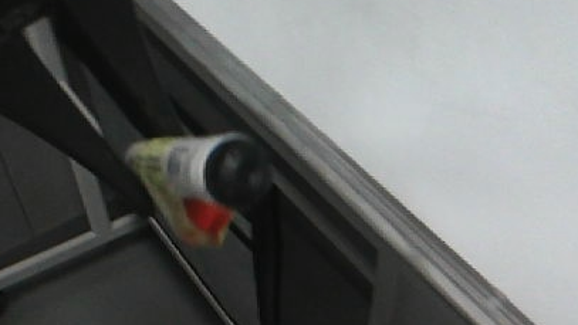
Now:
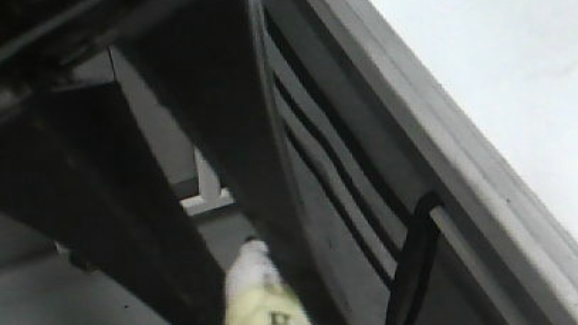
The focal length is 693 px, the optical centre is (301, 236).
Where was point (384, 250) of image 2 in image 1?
[239, 216]
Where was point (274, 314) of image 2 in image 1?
moved
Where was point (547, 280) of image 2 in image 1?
[316, 172]
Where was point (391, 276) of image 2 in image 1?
[248, 237]
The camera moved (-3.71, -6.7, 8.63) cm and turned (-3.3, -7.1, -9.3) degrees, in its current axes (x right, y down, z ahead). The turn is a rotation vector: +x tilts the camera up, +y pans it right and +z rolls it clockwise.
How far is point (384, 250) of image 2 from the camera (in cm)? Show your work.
Match in image 1: (239, 216)
Lens distortion: small
With the camera's turn undone = (239, 216) rotated by (3.3, 7.1, 9.3) degrees = (332, 173)
Parallax in y = 173 − 250 = -77 px
Pixels from centre = 173 − 236 = -63 px
Depth = (focal length × move down − pixels from centre × move ahead) ÷ parallax = (693 × (-6.7) − (-63) × 8.63) ÷ (-77) = (-4643.1 − (-543.69)) ÷ (-77) = -4099.41 ÷ (-77) = 53.2 cm
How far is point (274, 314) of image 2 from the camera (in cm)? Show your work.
Match in image 1: it moved, so can't triangulate
Depth by eye ≈ 11.8 cm
